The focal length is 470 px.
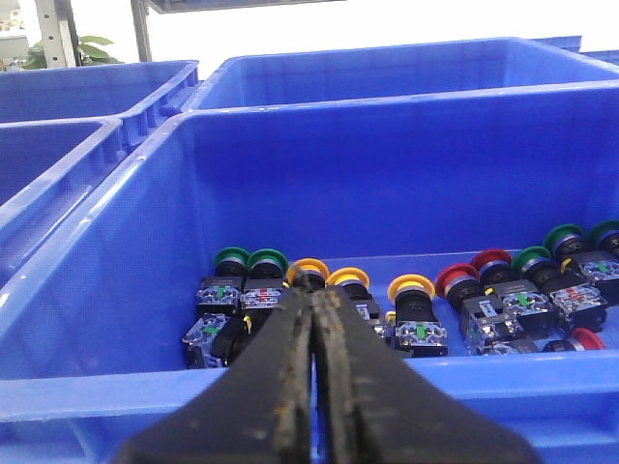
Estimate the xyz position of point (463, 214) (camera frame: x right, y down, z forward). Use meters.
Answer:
(0.146, 0.003, 0.451)

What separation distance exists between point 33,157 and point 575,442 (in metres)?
0.447

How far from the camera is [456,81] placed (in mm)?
716

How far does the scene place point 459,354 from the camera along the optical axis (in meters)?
0.356

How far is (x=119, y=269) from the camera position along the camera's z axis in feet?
0.872

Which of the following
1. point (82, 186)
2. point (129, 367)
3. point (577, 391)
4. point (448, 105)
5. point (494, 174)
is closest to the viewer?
point (577, 391)

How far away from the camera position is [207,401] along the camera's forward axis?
0.228ft

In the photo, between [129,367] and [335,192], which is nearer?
[129,367]

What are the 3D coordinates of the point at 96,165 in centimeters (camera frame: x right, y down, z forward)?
(-16.3, -3.4, 36.3)

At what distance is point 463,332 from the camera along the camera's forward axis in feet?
1.194

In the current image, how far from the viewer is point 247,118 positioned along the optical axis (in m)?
0.412

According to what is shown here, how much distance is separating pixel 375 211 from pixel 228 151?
0.148m

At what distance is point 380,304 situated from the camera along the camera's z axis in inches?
16.25

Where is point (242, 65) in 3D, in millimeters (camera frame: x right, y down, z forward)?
(-100, -213, 698)

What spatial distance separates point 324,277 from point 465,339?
123 millimetres

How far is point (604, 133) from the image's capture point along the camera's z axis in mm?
418

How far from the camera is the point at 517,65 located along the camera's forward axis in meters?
0.659

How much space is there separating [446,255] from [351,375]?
41.2cm

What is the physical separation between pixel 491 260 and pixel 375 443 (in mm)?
382

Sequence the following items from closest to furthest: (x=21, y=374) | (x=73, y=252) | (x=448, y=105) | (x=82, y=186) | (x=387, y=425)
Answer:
(x=387, y=425) → (x=21, y=374) → (x=73, y=252) → (x=82, y=186) → (x=448, y=105)

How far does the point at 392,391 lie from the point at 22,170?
454 millimetres

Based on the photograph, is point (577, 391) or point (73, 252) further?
point (73, 252)

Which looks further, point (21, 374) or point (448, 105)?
point (448, 105)
